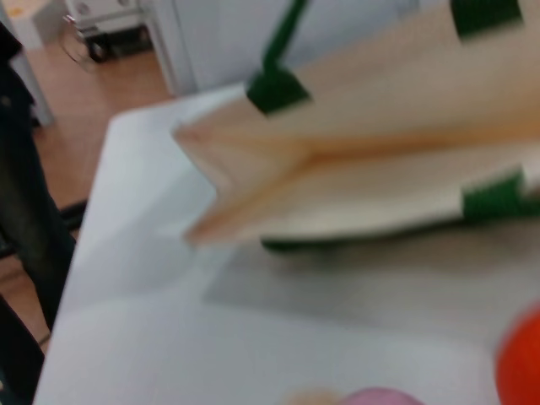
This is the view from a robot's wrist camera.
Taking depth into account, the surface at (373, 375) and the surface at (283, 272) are 12.9 cm apart.
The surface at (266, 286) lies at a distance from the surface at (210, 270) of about 6.1 cm.
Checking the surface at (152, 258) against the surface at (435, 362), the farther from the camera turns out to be the surface at (152, 258).
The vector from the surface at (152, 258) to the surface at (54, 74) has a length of 350.1 cm.
